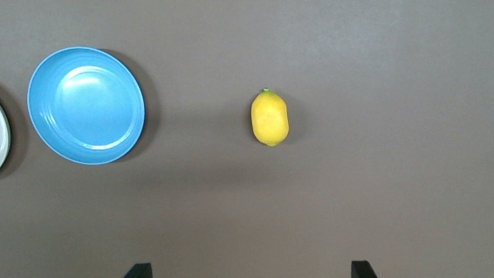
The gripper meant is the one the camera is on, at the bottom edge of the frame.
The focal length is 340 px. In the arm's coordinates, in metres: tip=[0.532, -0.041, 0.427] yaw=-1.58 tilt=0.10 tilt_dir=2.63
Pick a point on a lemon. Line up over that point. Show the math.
Lemon: at (270, 119)
Where the gripper would land: (277, 131)
Offset right in the image ≈ -0.012 m
Offset up in the image ≈ 0.020 m
Image right, in the arm's axes = (cos(yaw), sin(yaw)) = (cos(-1.58), sin(-1.58)) = (-0.009, -1.000)
Image up, in the arm's axes = (-sin(yaw), cos(yaw)) = (1.000, -0.009)
Move = offset right * image right + offset up * image up = -0.012 * (-0.009, -1.000) + 0.020 * (1.000, -0.009) = (0.020, 0.012) m
New position = tip + move = (0.532, -0.041) + (0.020, 0.012) = (0.552, -0.029) m
Length of the move = sqrt(0.020^2 + 0.012^2) = 0.023 m
Already lined up (within 0.02 m)? 0.023 >= 0.02, so no
